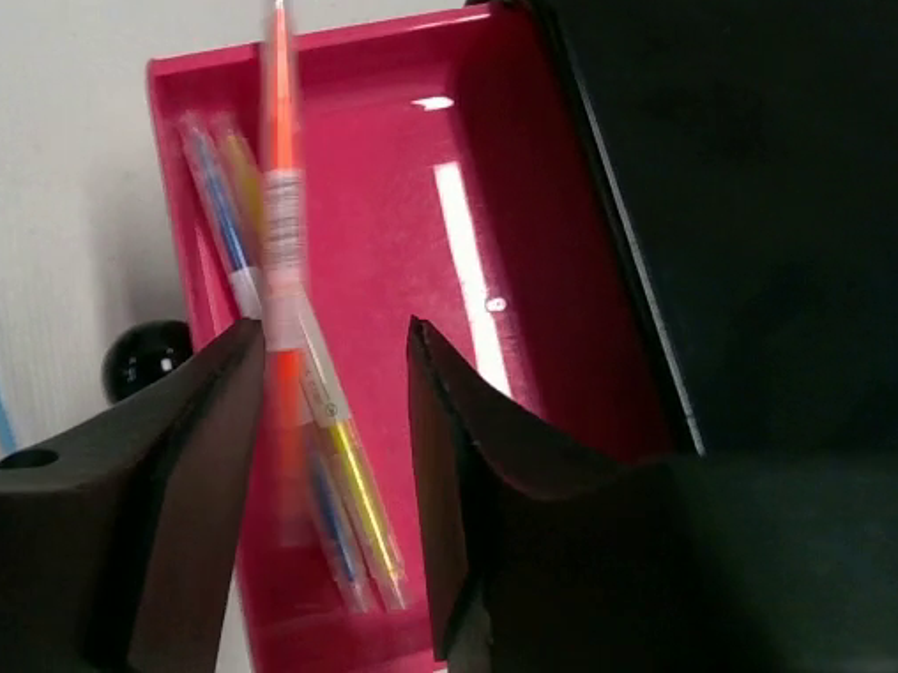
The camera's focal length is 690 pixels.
<question>Distance, please: fingertips to the red-orange stick at x=278, y=179. [centimetres] Leave out the unit.</question>
<answer>4.8</answer>
<question>Distance, please: fingertips to the drawer at x=502, y=232. [centimetres] Leave out the unit.</question>
<answer>8.7</answer>
